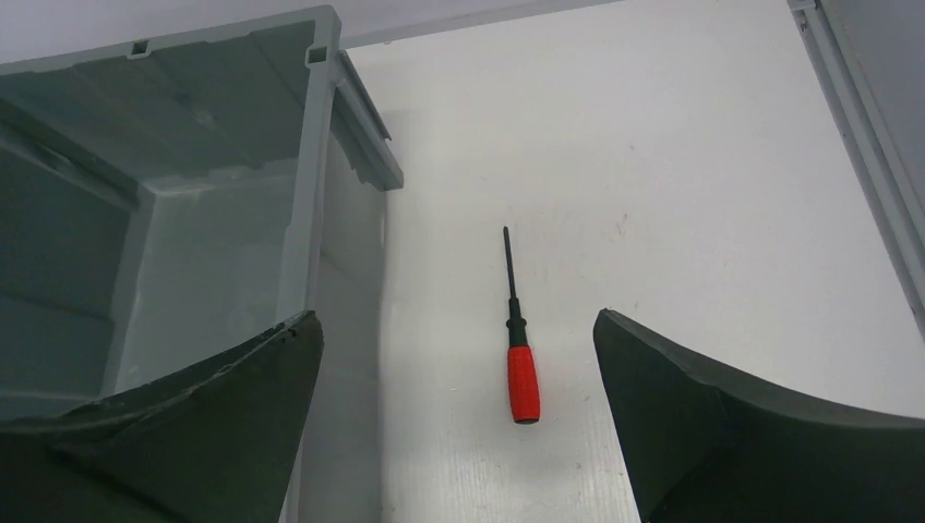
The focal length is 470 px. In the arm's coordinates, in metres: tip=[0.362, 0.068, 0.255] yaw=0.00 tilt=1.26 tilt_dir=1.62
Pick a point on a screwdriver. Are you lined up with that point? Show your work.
Screwdriver: at (523, 381)
Going straight down, the gripper lands at: (512, 392)
Gap right in the picture ~ 0.008 m
Gap up in the picture ~ 0.007 m
Picture right, in the arm's axes = (cos(yaw), sin(yaw)) = (cos(0.00), sin(0.00)) = (1.000, 0.000)
Picture up, in the arm's axes = (-sin(yaw), cos(yaw)) = (0.000, 1.000)
Move = gap right * picture right + gap up * picture up = 0.008 * (1.000, 0.000) + 0.007 * (0.000, 1.000) = (0.008, 0.007) m
Target = tip + move = (0.362, 0.068) + (0.008, 0.007) = (0.370, 0.075) m
Length of the move = sqrt(0.008**2 + 0.007**2) = 0.011 m
Lined up (within 0.02 m)? 0.011 < 0.02, so yes
